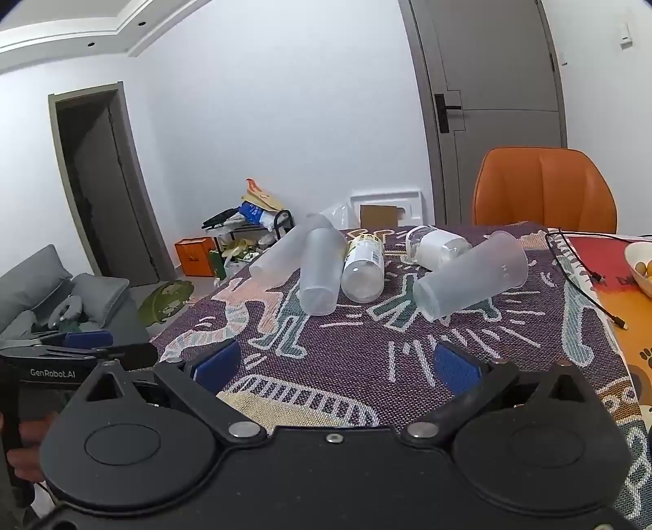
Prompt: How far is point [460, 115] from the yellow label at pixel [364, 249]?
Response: about 136.8 centimeters

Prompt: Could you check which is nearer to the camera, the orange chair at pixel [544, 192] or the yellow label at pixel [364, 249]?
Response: the yellow label

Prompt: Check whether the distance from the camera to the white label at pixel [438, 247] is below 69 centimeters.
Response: yep

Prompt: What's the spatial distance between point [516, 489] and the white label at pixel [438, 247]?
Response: about 42.8 centimeters

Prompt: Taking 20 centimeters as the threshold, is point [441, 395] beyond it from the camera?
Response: yep

